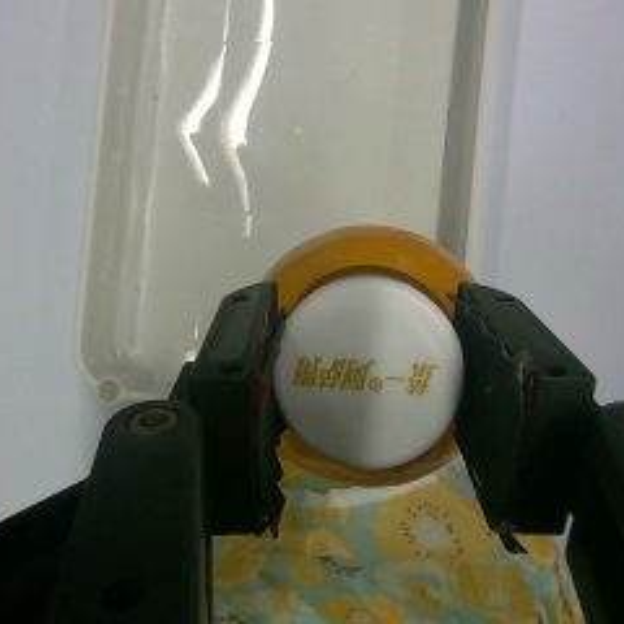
From the image, the width of the white cap is estimated at 30mm.
In camera coordinates, the cream plastic tray has a depth of 324mm.
